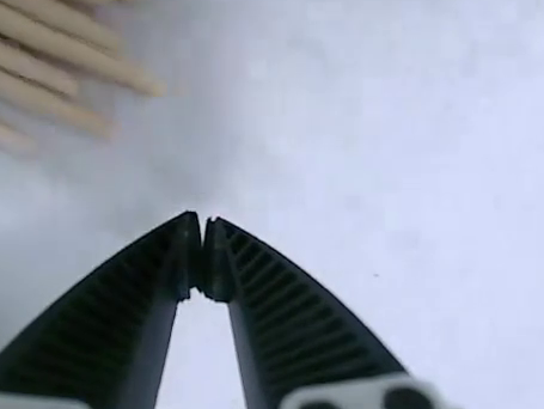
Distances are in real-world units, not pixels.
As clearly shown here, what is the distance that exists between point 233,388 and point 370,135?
0.096m

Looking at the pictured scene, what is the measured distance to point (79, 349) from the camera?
9.1 cm

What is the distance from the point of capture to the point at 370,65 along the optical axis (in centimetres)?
15.5

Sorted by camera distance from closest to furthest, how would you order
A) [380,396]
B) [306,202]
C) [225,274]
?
[380,396], [225,274], [306,202]

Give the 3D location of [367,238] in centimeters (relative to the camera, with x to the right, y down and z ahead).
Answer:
(3.0, 1.1, 17.4)

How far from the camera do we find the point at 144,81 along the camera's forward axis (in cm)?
14.1

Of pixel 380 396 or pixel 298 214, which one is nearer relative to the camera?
pixel 380 396

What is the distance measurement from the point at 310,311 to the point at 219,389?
0.315ft

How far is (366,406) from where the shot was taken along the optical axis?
0.082 metres

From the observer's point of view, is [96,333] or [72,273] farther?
[72,273]

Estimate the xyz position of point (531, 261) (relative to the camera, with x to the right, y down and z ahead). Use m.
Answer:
(0.087, 0.019, 0.188)

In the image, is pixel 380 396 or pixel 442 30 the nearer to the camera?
pixel 380 396

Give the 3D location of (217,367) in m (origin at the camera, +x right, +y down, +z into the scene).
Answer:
(-0.018, 0.054, 0.181)

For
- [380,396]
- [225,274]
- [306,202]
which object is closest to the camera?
[380,396]

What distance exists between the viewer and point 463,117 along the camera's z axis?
165 millimetres

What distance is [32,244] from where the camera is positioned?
0.500 ft

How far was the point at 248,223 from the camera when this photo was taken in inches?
6.51

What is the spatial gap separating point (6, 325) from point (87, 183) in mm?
50

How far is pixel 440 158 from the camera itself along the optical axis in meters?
0.169

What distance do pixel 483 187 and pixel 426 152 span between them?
0.023m

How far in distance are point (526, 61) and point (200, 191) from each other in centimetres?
10.4

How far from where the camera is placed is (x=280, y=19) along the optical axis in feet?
0.480

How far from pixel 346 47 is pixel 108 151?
73 mm
